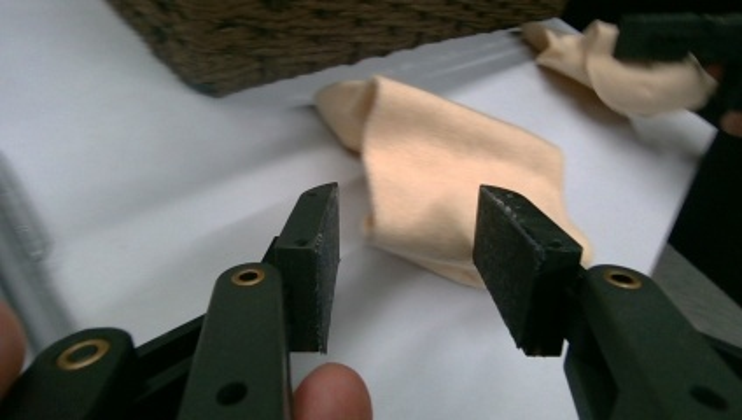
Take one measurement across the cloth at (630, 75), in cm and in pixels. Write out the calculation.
Physical size ≈ 13.8 cm
Opposite edges: (521, 31), (703, 104)
Size in pixels = √((703 - 521)² + (104 - 31)²) = 196 px
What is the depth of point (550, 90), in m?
0.269
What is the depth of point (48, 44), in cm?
13.9
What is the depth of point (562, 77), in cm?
29.2
